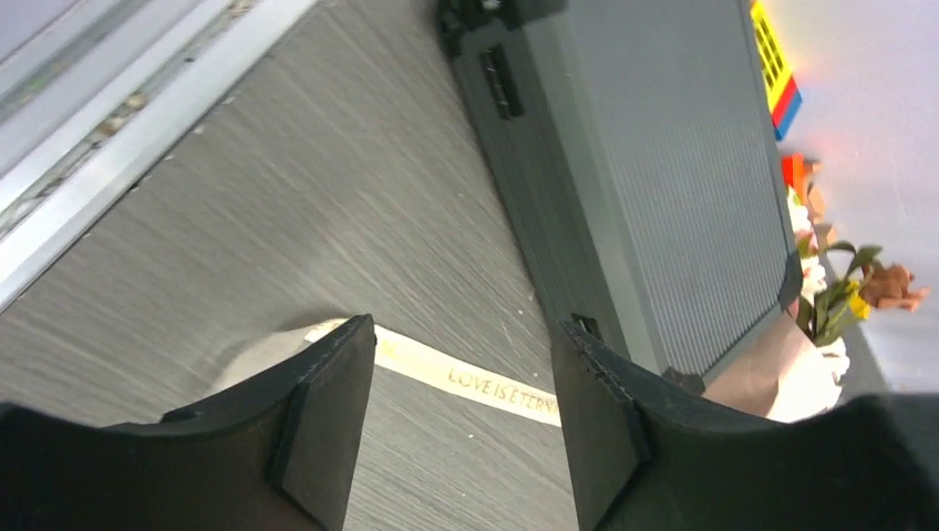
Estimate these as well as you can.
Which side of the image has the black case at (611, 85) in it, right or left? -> right
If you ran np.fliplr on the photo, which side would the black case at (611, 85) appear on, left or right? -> left
